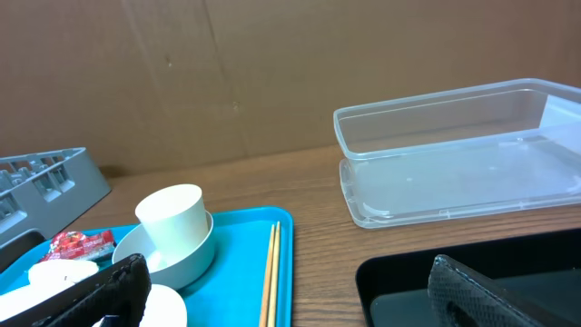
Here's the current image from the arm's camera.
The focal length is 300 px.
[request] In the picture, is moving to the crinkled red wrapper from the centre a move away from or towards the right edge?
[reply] away from
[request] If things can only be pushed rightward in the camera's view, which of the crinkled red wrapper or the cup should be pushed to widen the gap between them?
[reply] the cup
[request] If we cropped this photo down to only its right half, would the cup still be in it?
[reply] no
